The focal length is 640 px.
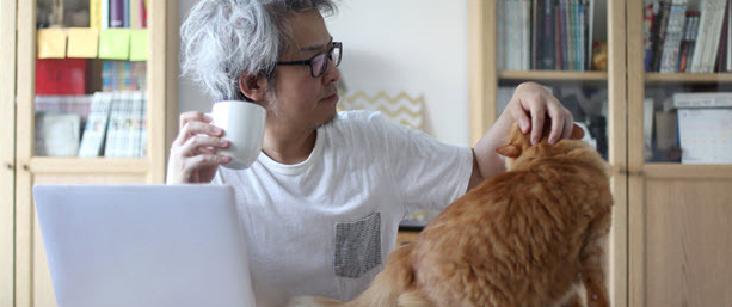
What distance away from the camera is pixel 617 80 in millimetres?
2263

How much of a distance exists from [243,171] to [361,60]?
1388mm

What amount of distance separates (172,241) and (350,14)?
201 centimetres

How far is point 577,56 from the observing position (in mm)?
2360

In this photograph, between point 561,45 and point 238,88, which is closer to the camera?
point 238,88

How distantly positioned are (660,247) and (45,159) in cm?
216

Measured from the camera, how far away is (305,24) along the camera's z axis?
1.19 meters

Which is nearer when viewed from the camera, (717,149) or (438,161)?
(438,161)

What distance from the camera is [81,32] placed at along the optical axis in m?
2.34

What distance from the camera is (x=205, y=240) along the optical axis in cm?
65

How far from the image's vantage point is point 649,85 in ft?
7.51

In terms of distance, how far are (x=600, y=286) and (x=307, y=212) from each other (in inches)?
22.3

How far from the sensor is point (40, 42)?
226 cm

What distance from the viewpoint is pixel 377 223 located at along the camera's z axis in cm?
126

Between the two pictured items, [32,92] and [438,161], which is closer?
[438,161]

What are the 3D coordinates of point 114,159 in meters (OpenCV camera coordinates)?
(-0.89, 0.02, 2.25)

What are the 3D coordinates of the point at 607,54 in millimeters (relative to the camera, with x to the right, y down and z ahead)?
(856, -352, 2300)

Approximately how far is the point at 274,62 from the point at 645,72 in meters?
1.60

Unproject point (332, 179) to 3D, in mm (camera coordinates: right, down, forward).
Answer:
(-65, 51, 1243)

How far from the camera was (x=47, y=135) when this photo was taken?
2.28 metres

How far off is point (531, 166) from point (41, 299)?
195 cm
